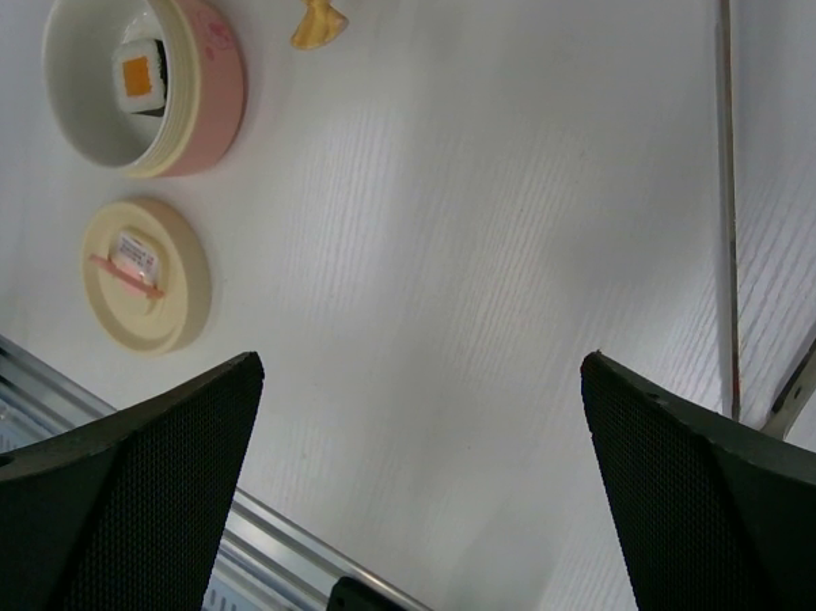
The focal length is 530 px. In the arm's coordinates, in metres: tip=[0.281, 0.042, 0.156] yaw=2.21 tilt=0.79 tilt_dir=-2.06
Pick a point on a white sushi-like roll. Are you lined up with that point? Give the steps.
White sushi-like roll: at (140, 60)
Spot straight below the gripper: (531, 284)
Gap right in the image ≈ -0.232 m
Gap up in the image ≈ 0.124 m
Image right, in the arm's axes = (cos(yaw), sin(yaw)) = (cos(2.21), sin(2.21)) = (-0.597, 0.803)
Image up, in the arm's axes = (-sin(yaw), cos(yaw)) = (-0.803, -0.597)
Move = gap right × image right + gap up × image up = -0.232 × (-0.597, 0.803) + 0.124 × (-0.803, -0.597) = (0.039, -0.260) m
Target = tip + move = (0.281, 0.042) + (0.039, -0.260) = (0.320, -0.218) m
Distance to move = √(0.039² + (-0.260)²) = 0.263 m
Lined up (within 0.02 m)? 0.263 ≥ 0.02, so no
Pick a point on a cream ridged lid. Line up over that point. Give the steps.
Cream ridged lid: at (147, 279)
Spot straight below the gripper: (531, 284)
Gap right in the image ≈ -0.271 m
Gap up in the image ≈ -0.014 m
Image right, in the arm's axes = (cos(yaw), sin(yaw)) = (cos(2.21), sin(2.21)) = (-0.597, 0.803)
Image up, in the arm's axes = (-sin(yaw), cos(yaw)) = (-0.803, -0.597)
Move = gap right × image right + gap up × image up = -0.271 × (-0.597, 0.803) + (-0.014) × (-0.803, -0.597) = (0.173, -0.209) m
Target = tip + move = (0.281, 0.042) + (0.173, -0.209) = (0.454, -0.167) m
Distance to move = √(0.173² + (-0.209)²) = 0.271 m
Lined up before the move (within 0.02 m)? 0.271 ≥ 0.02, so no
